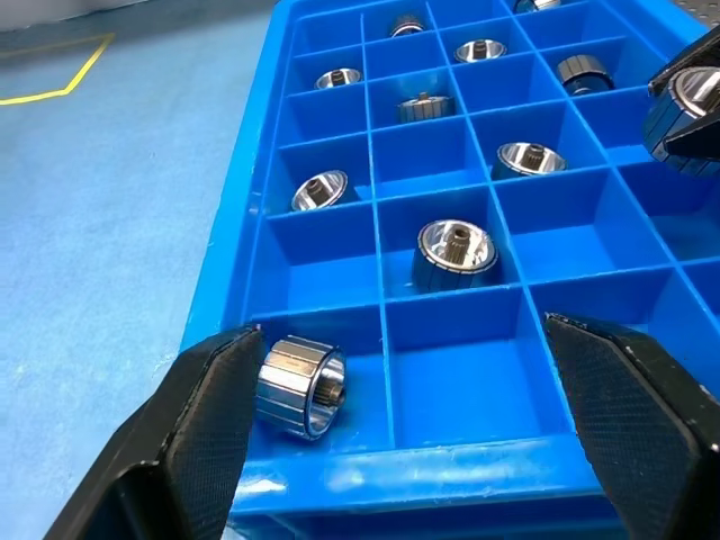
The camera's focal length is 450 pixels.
(1) Could you figure out which of the point at (249, 278) and the roller at (298, 386) is farther away?
Solution: point at (249, 278)
(2) Could you figure out which of the point at (612, 242) and the point at (231, 50) is farther away?
Solution: point at (231, 50)
(3) Could you figure out which of the point at (649, 313) and the point at (687, 143) is farther away?
Solution: point at (649, 313)
(4) Could you figure out which of the point at (484, 300) and the point at (191, 100) is farther away?
Solution: point at (191, 100)
